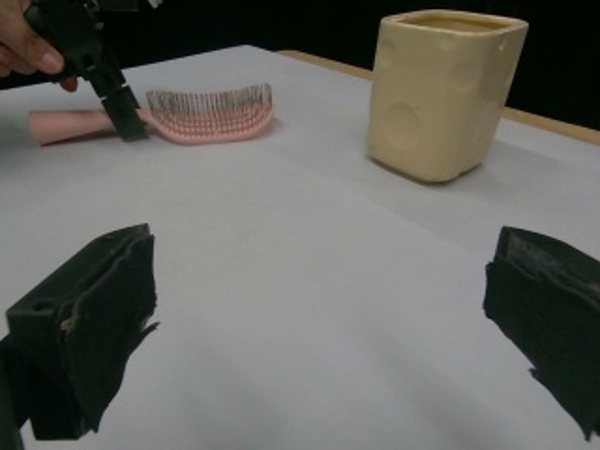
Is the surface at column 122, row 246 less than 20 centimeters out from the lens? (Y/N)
Y

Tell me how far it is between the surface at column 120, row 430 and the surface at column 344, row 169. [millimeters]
The real-world distance between the surface at column 120, row 430 and the surface at column 344, row 169 is approximately 246 millimeters.

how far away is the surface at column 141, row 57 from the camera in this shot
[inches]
In this image, the depth of the surface at column 141, row 57 is roughly 45.8 inches.

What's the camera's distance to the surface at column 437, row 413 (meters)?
The surface at column 437, row 413 sits 0.169 meters from the camera.

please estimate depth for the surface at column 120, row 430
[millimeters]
The surface at column 120, row 430 is at a depth of 158 millimeters.

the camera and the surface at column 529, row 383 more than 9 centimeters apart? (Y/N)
Y

